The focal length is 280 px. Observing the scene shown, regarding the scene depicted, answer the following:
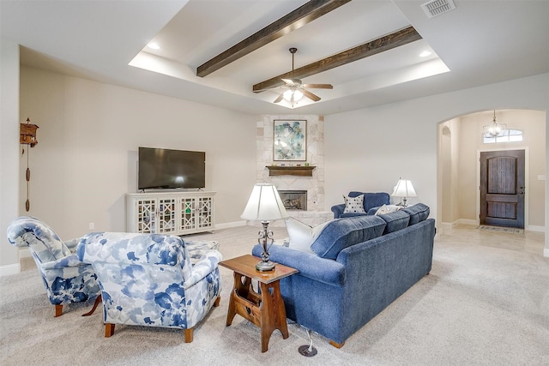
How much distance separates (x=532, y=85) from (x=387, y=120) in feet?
7.87

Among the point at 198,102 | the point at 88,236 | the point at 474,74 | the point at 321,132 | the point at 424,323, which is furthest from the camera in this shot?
the point at 321,132

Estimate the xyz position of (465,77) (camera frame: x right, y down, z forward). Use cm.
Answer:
(311, -172, 454)

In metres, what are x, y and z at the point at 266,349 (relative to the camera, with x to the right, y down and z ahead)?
(-0.06, 1.18, 1.98)

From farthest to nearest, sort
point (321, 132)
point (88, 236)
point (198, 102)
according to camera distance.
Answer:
point (321, 132) → point (198, 102) → point (88, 236)

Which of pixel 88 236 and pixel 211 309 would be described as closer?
pixel 88 236

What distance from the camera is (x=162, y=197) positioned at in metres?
5.15

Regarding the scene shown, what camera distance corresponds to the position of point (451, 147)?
7266 mm

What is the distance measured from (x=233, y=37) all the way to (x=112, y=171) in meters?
3.21

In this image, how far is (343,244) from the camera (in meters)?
2.05

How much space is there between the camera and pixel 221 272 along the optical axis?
3.60 m

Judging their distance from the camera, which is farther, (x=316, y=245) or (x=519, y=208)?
(x=519, y=208)

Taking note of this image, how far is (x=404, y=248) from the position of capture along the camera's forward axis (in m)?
2.78

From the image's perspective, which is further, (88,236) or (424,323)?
(424,323)

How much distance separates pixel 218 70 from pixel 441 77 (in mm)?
3783

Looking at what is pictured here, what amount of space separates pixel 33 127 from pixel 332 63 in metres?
4.39

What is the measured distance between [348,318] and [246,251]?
8.92ft

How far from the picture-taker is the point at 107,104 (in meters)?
4.94

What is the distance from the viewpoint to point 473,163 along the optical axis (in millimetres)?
7617

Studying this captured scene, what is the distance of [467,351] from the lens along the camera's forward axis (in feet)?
6.68

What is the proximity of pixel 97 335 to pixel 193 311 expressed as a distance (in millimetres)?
826

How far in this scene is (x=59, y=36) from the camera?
327 centimetres

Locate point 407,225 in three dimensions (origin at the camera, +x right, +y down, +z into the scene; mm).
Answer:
(1420, 448, 2963)
